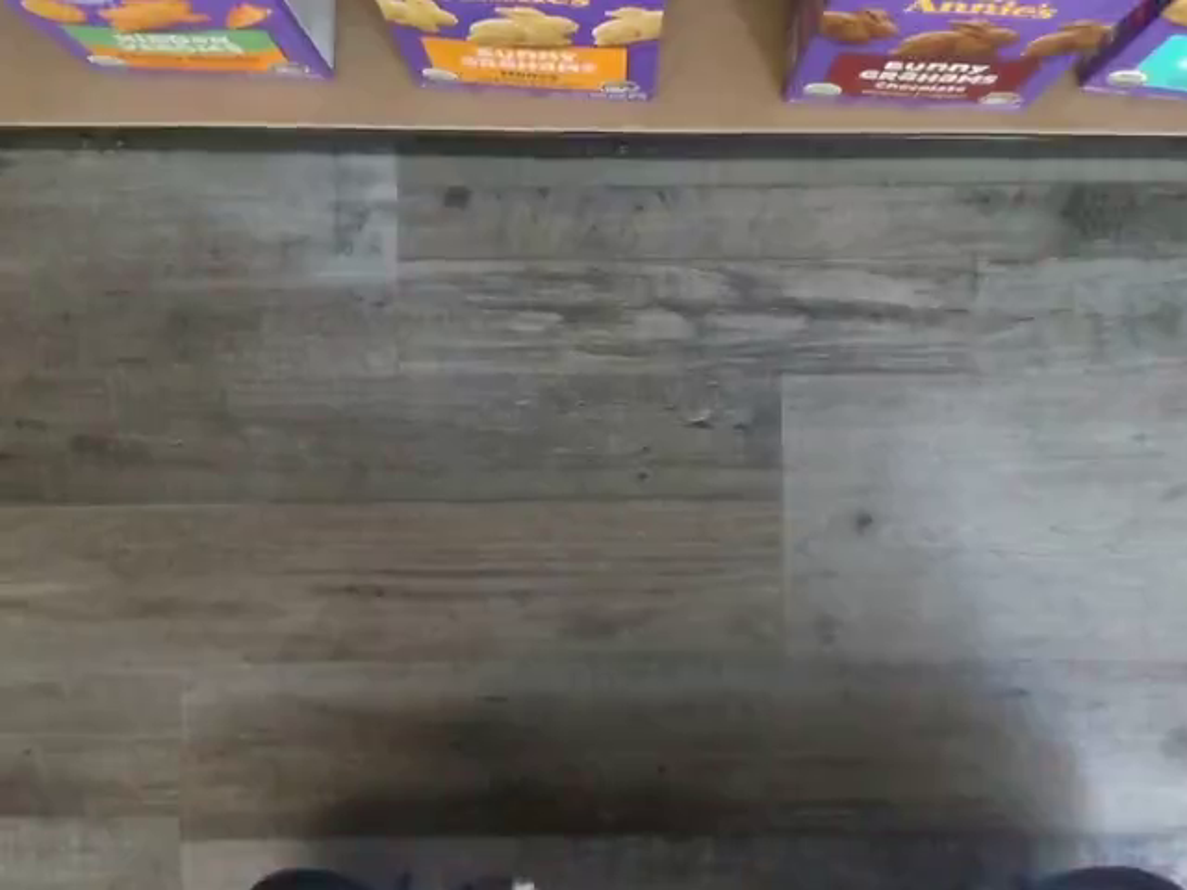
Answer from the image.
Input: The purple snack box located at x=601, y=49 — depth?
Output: 57.5 cm.
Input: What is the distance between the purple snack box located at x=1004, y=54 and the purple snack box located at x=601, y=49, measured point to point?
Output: 20.3 cm.
